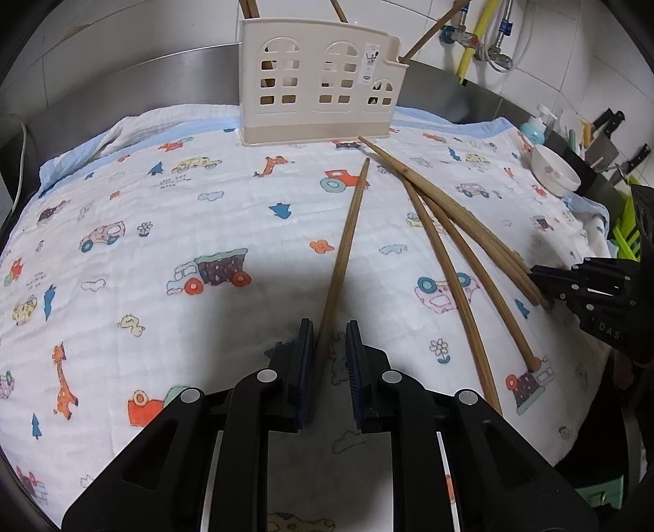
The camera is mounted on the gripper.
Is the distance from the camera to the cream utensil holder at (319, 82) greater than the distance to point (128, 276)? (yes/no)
Yes
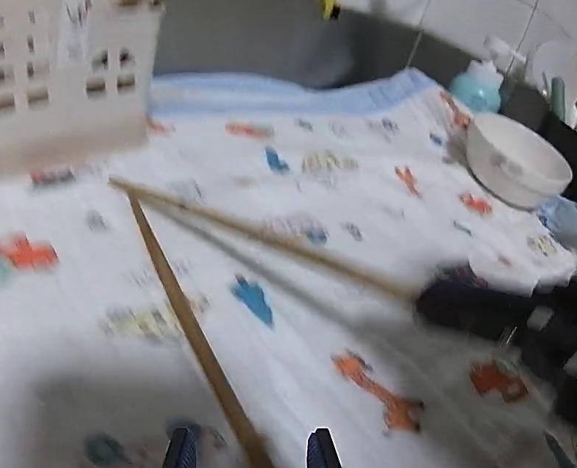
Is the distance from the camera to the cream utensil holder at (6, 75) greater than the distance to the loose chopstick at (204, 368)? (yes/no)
Yes
